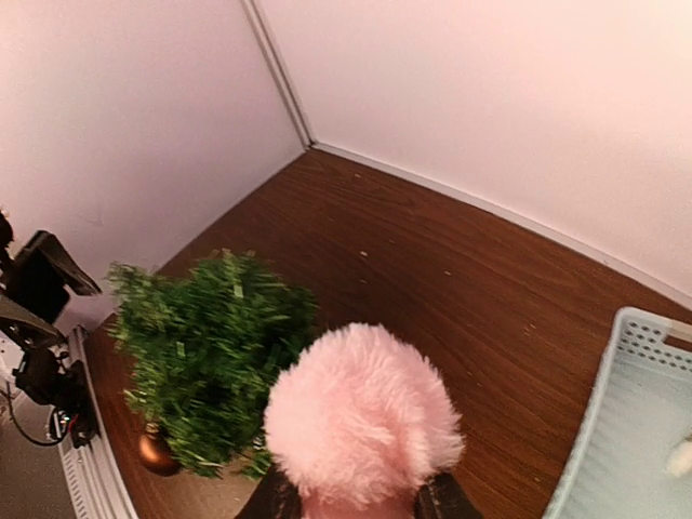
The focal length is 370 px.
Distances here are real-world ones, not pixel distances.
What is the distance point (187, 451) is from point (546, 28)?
518 mm

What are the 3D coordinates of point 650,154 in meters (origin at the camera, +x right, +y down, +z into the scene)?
(0.343, -0.118, 0.312)

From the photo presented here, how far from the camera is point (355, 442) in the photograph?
7.0cm

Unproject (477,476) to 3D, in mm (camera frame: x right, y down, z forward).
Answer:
(131, 228, 320)

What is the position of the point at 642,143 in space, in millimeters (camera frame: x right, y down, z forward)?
(333, -130, 313)

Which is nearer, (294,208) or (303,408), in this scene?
(303,408)

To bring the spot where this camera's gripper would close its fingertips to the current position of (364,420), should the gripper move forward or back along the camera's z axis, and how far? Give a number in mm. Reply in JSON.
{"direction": "back", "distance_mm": 19}

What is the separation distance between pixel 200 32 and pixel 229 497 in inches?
31.86

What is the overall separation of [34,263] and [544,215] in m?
0.642

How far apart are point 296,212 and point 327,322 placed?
0.271 meters

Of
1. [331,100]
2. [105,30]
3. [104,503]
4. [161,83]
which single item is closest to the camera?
[104,503]

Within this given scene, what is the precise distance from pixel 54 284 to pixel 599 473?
570mm

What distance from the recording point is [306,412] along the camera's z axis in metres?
0.076

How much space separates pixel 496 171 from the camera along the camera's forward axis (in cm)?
53.0

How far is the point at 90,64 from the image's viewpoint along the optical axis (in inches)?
19.26

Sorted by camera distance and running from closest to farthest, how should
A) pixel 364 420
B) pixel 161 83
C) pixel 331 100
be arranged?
pixel 364 420
pixel 161 83
pixel 331 100

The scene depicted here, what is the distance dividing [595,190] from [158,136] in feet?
2.543

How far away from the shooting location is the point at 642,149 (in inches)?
12.51

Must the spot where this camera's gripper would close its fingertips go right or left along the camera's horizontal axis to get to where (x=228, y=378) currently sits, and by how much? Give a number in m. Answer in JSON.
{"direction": "left", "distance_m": 0.080}

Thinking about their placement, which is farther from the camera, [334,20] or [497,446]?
[334,20]

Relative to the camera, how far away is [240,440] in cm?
21.2

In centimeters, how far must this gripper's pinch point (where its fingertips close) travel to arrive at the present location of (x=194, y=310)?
16.4

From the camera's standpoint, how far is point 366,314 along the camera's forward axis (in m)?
0.500

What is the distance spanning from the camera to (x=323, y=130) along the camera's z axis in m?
0.831

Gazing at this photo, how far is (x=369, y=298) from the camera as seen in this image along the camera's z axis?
20.34 inches

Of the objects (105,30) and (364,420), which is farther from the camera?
(105,30)

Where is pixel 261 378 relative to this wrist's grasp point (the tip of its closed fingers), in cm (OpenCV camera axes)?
(-5.7, 2.0, 12.1)
